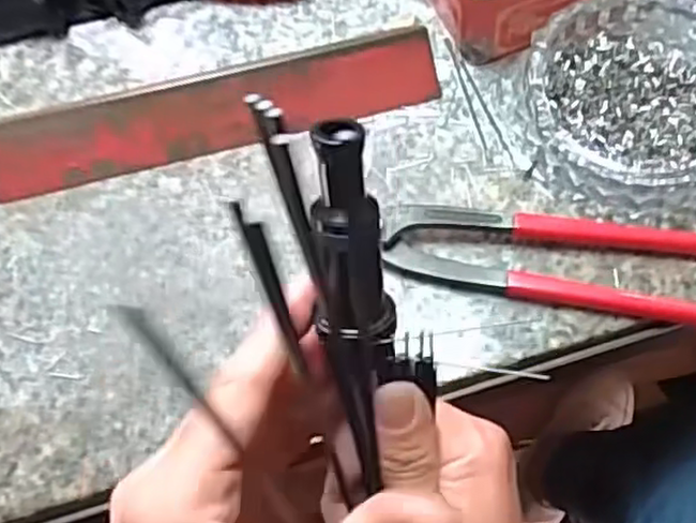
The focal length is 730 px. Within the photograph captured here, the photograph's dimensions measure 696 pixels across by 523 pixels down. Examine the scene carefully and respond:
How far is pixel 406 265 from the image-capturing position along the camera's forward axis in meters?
0.359

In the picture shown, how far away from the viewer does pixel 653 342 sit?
1000mm

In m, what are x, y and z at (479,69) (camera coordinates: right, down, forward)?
(0.075, -0.105, 0.413)

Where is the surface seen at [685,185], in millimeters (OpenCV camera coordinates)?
(168, -38, 348)

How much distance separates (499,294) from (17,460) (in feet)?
0.764

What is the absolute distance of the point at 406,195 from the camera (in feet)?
1.264

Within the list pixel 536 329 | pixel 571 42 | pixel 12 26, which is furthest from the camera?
pixel 12 26

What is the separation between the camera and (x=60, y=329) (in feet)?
1.239

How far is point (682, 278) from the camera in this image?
346 millimetres

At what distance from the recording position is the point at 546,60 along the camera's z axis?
38.3 cm

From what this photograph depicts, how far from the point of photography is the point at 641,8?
397 mm

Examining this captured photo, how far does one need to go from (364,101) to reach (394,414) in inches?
8.85

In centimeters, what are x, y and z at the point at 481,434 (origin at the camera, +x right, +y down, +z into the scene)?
(4.7, 6.0, 24.3)

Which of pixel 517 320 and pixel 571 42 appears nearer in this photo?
pixel 517 320

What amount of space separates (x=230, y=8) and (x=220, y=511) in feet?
1.097

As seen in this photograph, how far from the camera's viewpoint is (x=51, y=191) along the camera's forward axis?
41.2cm

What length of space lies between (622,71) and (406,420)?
0.253 m

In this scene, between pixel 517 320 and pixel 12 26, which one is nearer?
pixel 517 320

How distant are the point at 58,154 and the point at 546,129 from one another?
24.6 cm

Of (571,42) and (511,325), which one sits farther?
(571,42)

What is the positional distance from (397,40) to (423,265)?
0.126 metres

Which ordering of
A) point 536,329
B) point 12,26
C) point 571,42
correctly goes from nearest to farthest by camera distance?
point 536,329, point 571,42, point 12,26

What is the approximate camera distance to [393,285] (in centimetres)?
36.2
